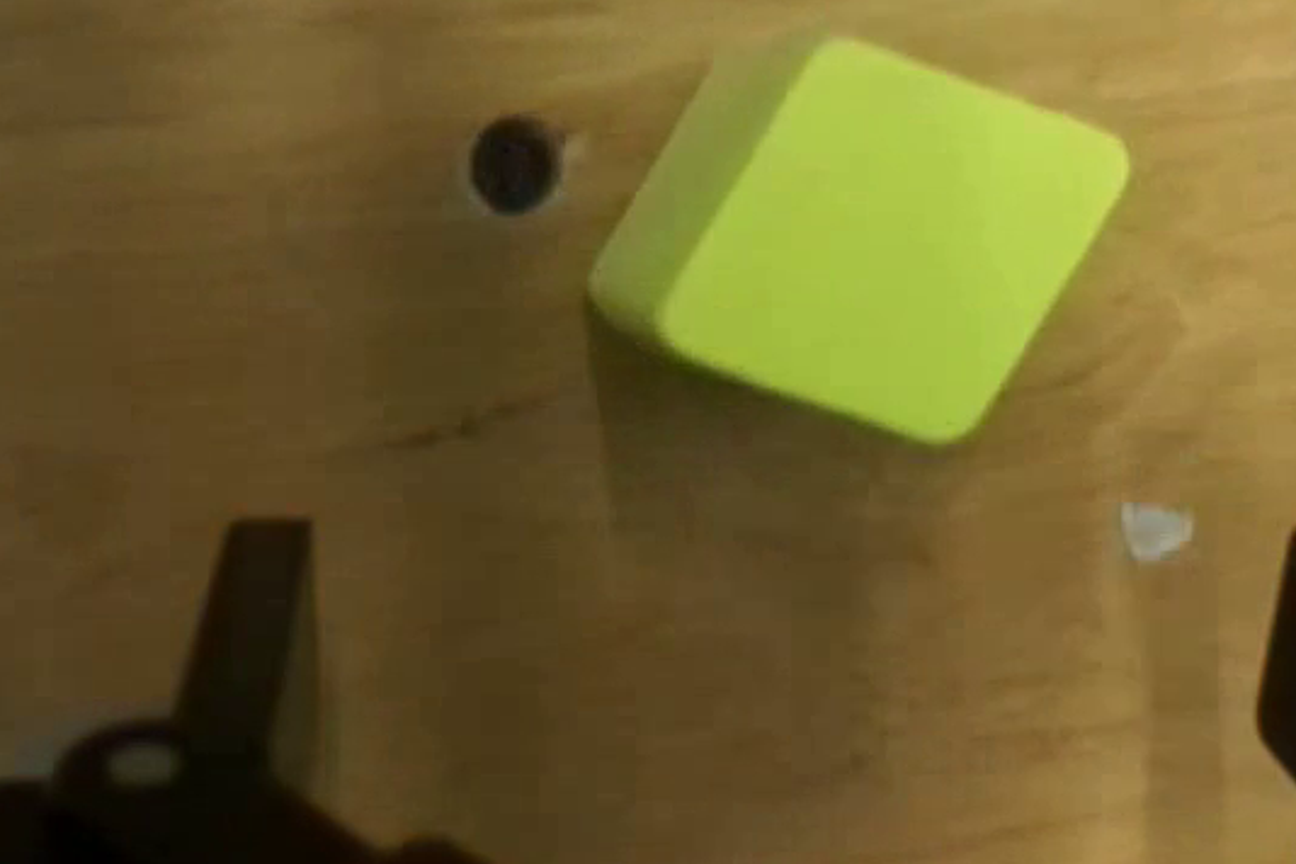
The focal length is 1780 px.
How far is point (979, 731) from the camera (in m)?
0.178
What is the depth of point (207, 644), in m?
0.134
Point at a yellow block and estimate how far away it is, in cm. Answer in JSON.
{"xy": [894, 239], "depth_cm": 14.4}
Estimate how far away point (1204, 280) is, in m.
0.174
